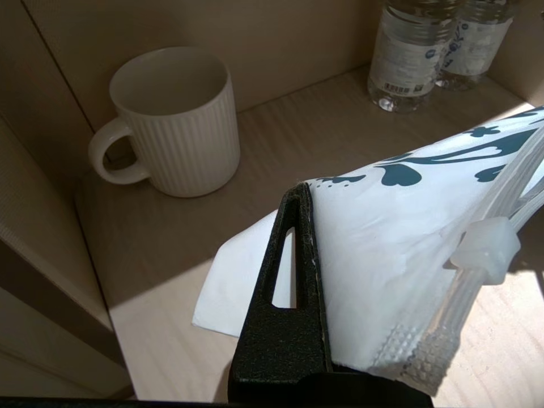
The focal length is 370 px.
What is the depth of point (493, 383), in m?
0.243
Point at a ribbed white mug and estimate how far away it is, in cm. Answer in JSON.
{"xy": [171, 88], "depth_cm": 31.7}
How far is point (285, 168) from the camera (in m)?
0.354
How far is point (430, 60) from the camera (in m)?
0.344
